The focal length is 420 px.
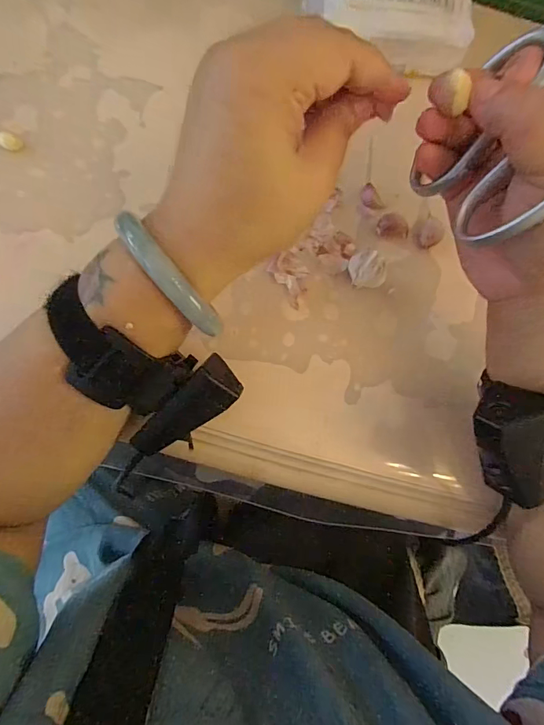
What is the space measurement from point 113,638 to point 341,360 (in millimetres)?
243

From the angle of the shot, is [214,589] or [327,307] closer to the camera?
[327,307]

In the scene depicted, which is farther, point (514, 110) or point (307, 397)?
point (307, 397)

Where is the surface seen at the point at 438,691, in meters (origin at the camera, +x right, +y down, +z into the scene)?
(0.104, 0.205, 0.249)

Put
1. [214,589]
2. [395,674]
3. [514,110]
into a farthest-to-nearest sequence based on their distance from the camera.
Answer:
1. [214,589]
2. [395,674]
3. [514,110]

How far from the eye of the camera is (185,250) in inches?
7.52

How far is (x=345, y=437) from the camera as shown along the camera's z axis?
11.43 inches

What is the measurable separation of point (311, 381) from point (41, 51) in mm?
328

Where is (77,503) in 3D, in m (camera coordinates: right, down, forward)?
(-0.229, 0.167, 0.493)

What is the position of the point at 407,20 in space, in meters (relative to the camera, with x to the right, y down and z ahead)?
(0.102, -0.255, 0.324)

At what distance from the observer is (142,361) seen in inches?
8.56

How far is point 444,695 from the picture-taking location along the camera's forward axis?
245 mm

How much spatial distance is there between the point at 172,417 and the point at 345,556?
14.32 inches

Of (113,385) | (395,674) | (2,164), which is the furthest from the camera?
(2,164)

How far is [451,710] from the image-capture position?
0.235 metres

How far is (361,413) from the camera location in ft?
0.965

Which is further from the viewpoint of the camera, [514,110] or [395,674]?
[395,674]

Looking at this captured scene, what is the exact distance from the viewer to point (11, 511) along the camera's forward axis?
0.785 ft

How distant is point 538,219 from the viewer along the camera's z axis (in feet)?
0.611

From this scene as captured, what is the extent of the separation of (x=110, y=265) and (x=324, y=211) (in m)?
0.177

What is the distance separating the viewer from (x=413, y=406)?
0.297m

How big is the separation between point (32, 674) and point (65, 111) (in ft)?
1.215

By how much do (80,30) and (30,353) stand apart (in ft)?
0.958
